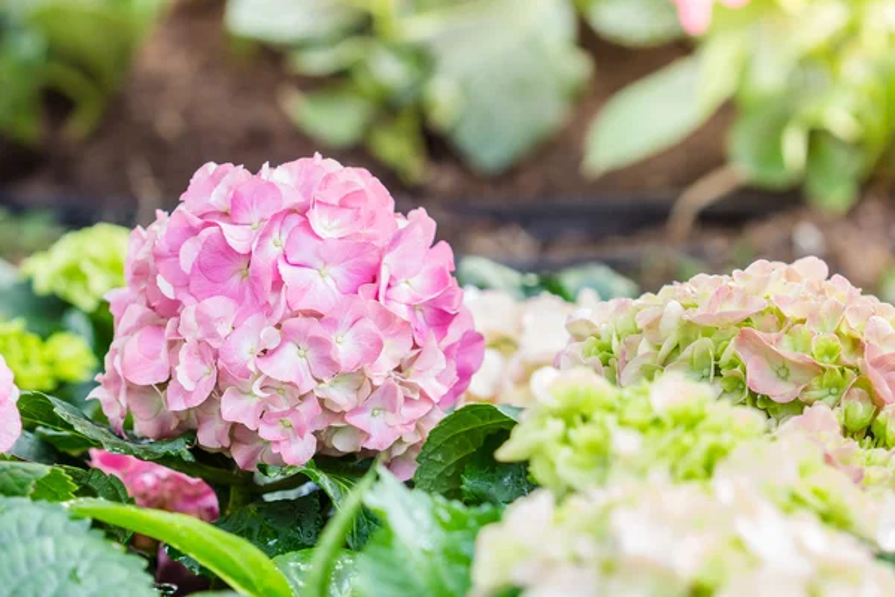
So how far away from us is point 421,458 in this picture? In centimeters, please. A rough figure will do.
75

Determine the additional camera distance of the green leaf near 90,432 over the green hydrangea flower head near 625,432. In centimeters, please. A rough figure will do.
13

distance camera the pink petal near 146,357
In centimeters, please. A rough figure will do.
73

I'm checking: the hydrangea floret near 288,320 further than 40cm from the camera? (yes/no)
yes

